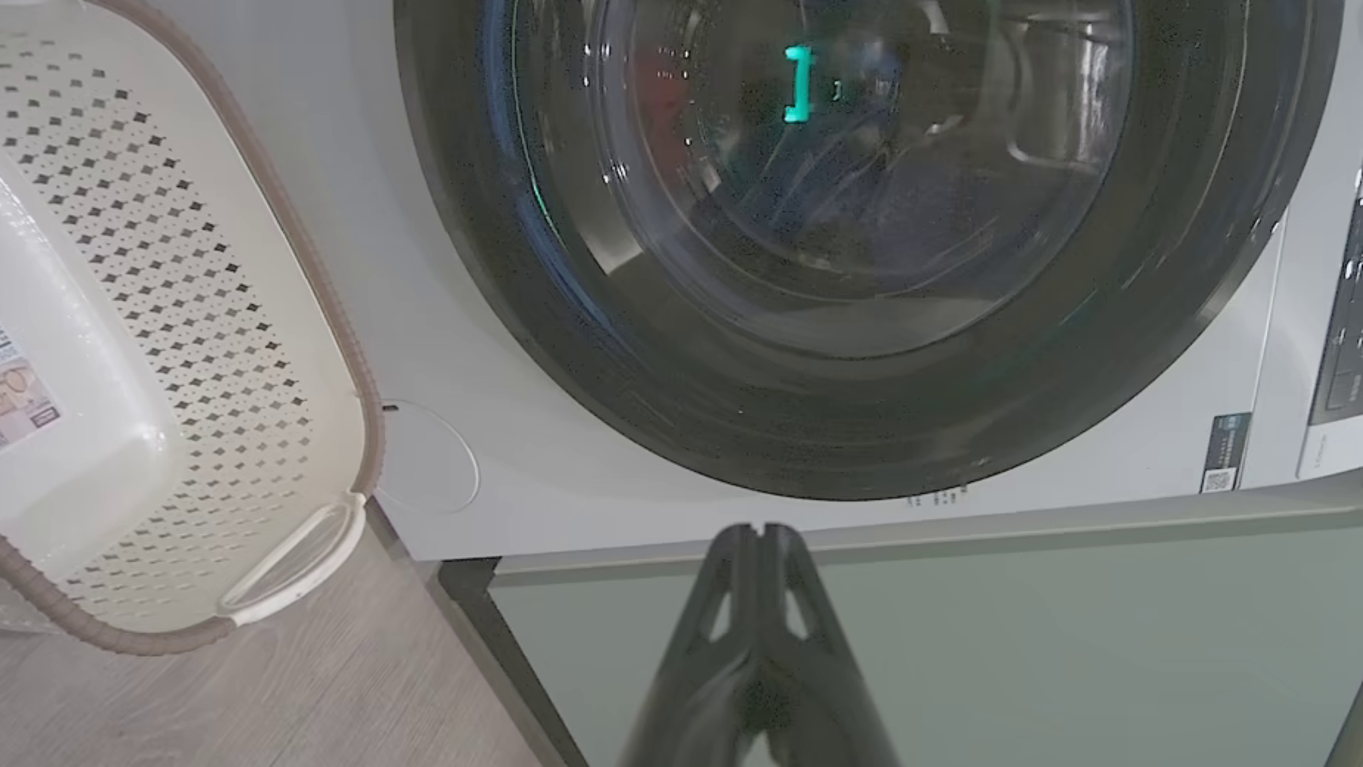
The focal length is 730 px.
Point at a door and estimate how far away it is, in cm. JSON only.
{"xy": [581, 384], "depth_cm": 48.3}
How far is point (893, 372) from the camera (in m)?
0.493
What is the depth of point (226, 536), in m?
0.431
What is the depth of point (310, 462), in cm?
46.9
